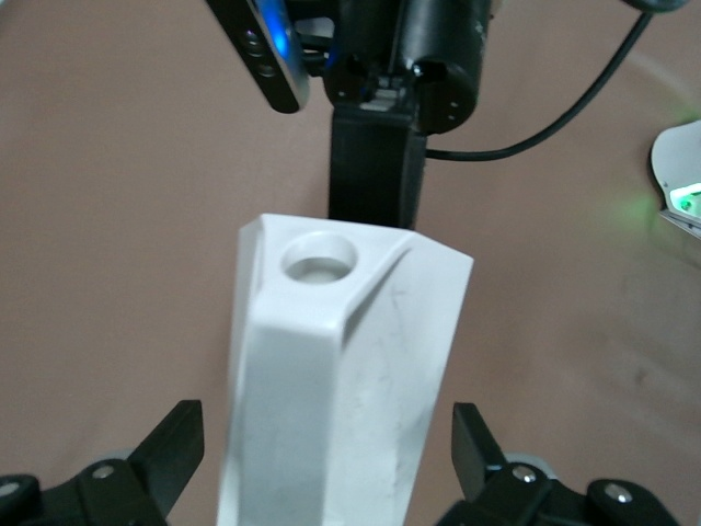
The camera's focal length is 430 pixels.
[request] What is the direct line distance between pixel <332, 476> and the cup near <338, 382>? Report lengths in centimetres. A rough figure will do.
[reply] ~3 cm
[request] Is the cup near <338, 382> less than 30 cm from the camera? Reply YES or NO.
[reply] YES
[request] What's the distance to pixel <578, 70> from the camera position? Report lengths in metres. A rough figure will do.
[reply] Around 0.72 m.
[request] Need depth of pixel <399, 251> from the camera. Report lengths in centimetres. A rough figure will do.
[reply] About 15 cm from the camera.
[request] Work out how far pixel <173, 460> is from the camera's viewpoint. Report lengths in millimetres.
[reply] Approximately 126 mm.
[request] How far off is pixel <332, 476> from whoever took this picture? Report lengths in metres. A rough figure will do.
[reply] Approximately 0.14 m.
